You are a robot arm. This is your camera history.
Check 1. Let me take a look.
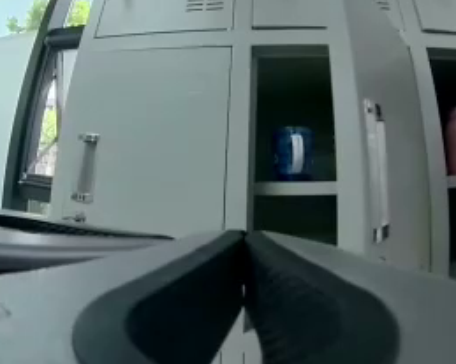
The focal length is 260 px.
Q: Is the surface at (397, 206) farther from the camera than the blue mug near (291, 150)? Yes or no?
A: no
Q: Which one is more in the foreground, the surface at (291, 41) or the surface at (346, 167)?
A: surface at (346, 167)
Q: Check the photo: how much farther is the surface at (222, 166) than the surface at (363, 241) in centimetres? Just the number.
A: 20.3
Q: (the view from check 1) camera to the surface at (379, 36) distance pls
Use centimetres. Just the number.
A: 22.4
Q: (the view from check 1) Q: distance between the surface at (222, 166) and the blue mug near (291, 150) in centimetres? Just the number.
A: 12.1
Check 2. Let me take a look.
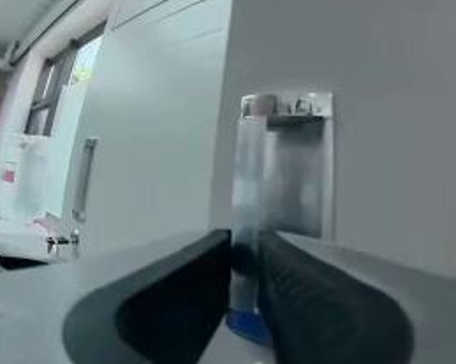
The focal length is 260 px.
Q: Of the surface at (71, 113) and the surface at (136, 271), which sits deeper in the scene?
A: surface at (71, 113)
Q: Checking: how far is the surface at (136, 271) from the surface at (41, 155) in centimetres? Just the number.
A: 148.5
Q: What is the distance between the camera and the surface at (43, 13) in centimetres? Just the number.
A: 239.0
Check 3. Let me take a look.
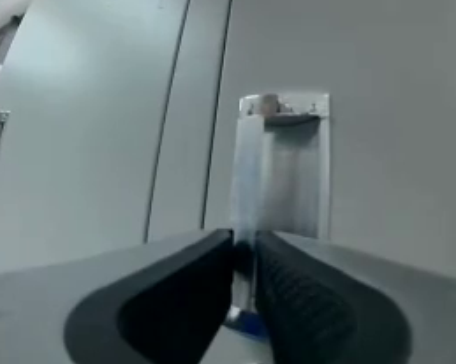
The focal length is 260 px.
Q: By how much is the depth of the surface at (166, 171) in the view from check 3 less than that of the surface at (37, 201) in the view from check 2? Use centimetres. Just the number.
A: 112.1
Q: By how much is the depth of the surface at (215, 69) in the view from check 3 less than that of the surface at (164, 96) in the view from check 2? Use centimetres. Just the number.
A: 12.1
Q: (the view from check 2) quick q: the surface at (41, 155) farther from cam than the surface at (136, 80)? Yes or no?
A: yes
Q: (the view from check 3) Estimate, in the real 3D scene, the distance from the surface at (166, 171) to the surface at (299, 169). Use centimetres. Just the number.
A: 6.7
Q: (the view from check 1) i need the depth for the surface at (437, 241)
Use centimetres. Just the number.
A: 32.7
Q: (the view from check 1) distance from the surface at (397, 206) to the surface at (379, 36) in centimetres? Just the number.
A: 17.5
